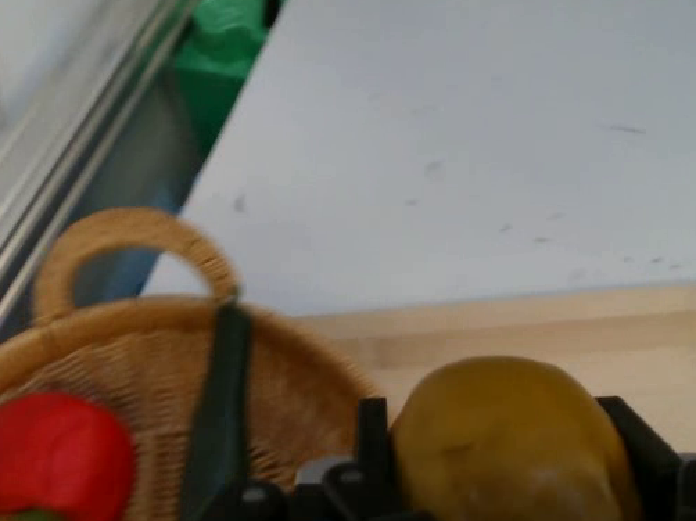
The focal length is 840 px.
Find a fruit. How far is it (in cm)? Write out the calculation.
Location: (516, 463)
Edge pixels: (398, 471), (626, 458)
Size in pixels = sqrt((626 - 398)^2 + (471 - 458)^2) = 228 px
Actual size ≈ 4.1 cm
Distance = focal length * actual size / size in pixels = 840 * 4.1 / 228 = 15.1 cm
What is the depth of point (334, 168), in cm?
61.9
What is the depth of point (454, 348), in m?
0.503
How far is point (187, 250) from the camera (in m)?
0.426
